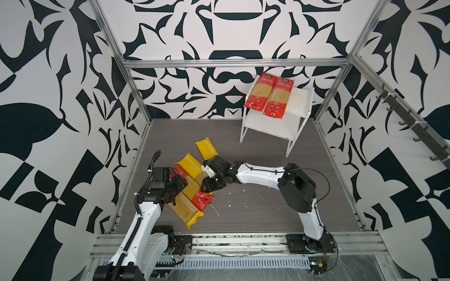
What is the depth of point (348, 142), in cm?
98.1
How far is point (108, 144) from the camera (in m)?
0.868
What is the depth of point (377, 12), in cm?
77.3
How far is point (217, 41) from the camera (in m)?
0.893
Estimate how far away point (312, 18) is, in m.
0.812
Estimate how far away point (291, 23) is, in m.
0.830
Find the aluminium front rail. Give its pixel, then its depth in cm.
(360, 243), 76.9 cm
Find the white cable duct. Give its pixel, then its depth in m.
(228, 262), 0.719 m
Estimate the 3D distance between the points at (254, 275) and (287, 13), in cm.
111.4
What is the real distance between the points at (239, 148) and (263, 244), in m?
0.518
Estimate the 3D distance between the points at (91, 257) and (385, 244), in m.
1.227
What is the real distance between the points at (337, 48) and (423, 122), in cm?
52.6
